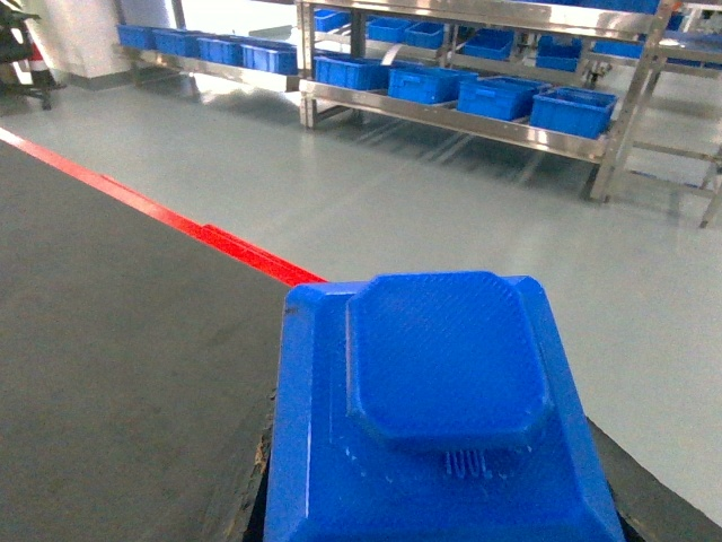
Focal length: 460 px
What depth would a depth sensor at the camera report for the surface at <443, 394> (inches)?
2.4
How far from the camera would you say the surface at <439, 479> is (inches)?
2.4
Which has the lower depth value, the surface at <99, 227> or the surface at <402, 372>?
surface at <402, 372>
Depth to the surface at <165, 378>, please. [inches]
16.4
